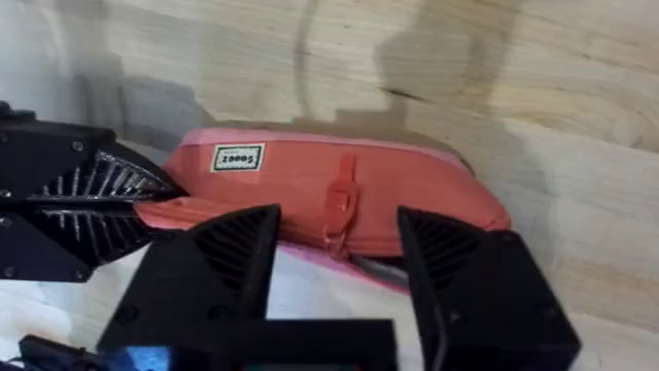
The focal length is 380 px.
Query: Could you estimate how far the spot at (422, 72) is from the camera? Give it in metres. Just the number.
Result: 0.248
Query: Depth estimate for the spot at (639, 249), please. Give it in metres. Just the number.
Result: 0.269
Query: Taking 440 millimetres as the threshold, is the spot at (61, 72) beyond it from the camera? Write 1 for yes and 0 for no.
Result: 0
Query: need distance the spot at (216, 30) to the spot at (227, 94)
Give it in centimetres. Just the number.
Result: 4.4
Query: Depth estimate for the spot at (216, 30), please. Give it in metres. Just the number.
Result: 0.263
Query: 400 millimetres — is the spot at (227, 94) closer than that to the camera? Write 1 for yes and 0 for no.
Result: 1
